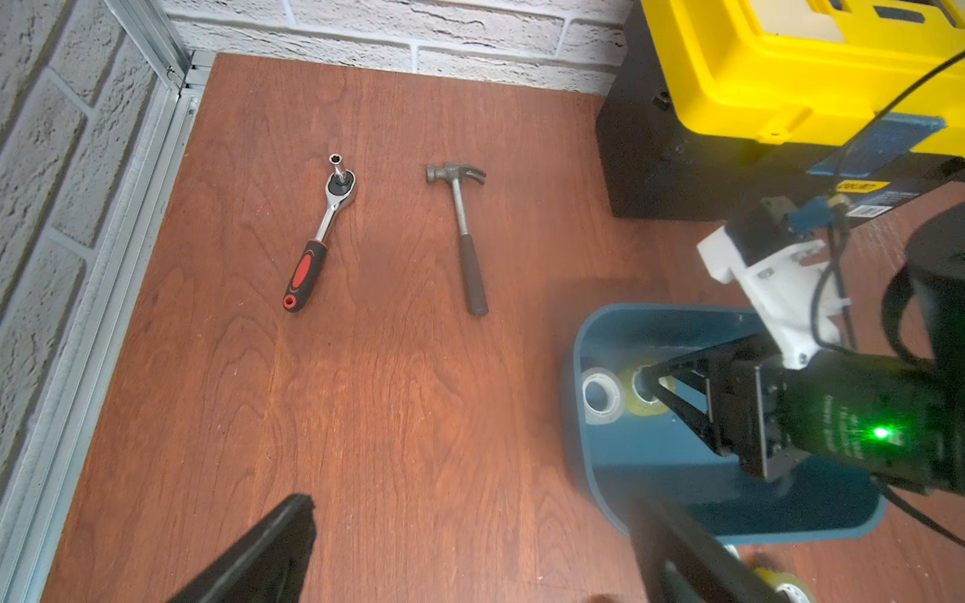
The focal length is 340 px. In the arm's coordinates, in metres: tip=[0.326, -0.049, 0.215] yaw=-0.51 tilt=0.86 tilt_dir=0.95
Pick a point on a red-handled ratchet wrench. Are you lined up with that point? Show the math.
Red-handled ratchet wrench: at (317, 244)
Where the gripper would land if lowered straight down: (445, 471)
Error right in the image ≈ -0.128 m
Error up in the image ≈ 0.187 m
Image right, in the arm's axes = (cos(yaw), sin(yaw)) = (cos(-0.51), sin(-0.51)) = (0.873, -0.488)
Image up, in the arm's axes = (-sin(yaw), cos(yaw)) = (0.488, 0.873)
Move = error right × image right + error up × image up = -0.128 × (0.873, -0.488) + 0.187 × (0.488, 0.873) = (-0.020, 0.226) m
Goal = tip + move = (0.326, -0.049) + (-0.020, 0.226) = (0.306, 0.177) m
Distance to move = √((-0.020)² + 0.226²) = 0.227 m
Lined up (within 0.02 m)? 0.227 ≥ 0.02, so no
